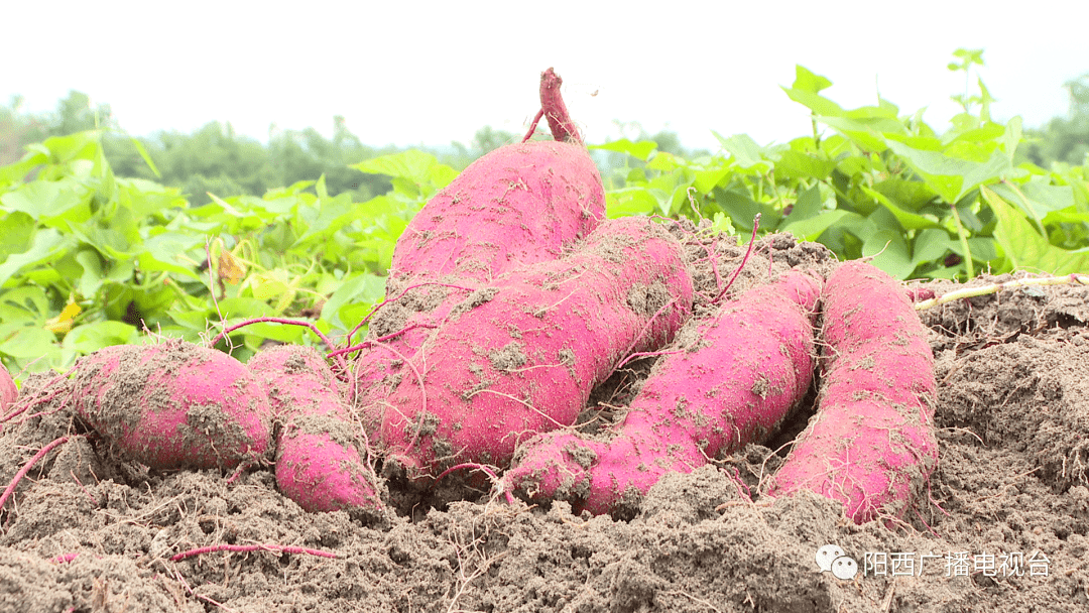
how wide would u say the pink sweet potato skin located at x=688, y=404 is -> About 5.6cm.
Next, the distance between the pink sweet potato skin located at x=688, y=404 and the green leaf located at x=954, y=170. -> About 33.8cm.
How far from the camera would you say the sweet potato root located at x=484, y=239 is? -> About 54.0cm.
whats closer to the camera the green leaf located at x=954, y=170 or the pink sweet potato skin located at x=688, y=404 -> The pink sweet potato skin.
